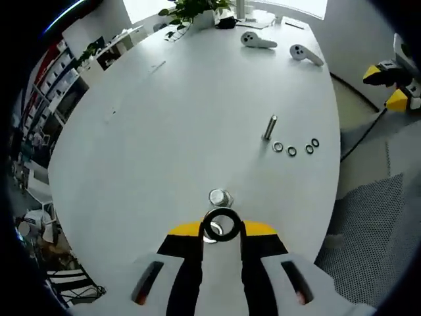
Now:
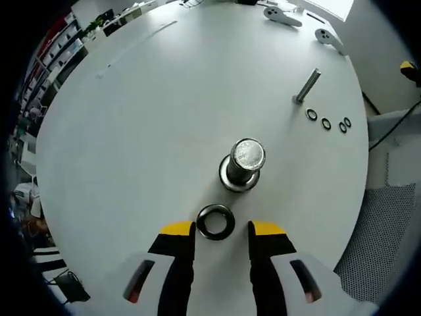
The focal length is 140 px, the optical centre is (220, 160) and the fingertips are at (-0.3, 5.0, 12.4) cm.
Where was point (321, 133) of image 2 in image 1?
[287, 161]
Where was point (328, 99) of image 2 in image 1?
[296, 125]
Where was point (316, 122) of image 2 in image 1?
[282, 152]
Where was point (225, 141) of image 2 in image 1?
[212, 178]
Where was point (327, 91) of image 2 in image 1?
[295, 117]
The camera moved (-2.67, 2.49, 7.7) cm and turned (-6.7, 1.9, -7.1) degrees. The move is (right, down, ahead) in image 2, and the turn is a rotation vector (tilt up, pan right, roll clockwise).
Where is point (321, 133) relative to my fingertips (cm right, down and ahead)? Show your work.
Match in image 1: (287, 161)
Lens distortion: too large to triangulate
Depth ≈ 14.6 cm
Right of the camera ≈ 13.3 cm
Down from the camera ≈ -3.5 cm
From the fingertips = (right, down, depth) - fingertips = (13.3, -3.5, 14.6) - (-0.3, 5.0, 12.4) = (13.6, -8.5, 2.2) cm
Between the fingers? no
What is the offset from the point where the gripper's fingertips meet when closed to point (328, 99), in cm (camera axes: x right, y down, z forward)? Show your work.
Match in image 1: (296, 125)
Lens distortion: too large to triangulate
Depth ≈ 16.3 cm
Right of the camera ≈ 18.1 cm
Down from the camera ≈ -10.2 cm
From the fingertips = (right, down, depth) - fingertips = (18.1, -10.2, 16.3) - (-0.3, 5.0, 12.4) = (18.4, -15.2, 3.9) cm
Between the fingers? no
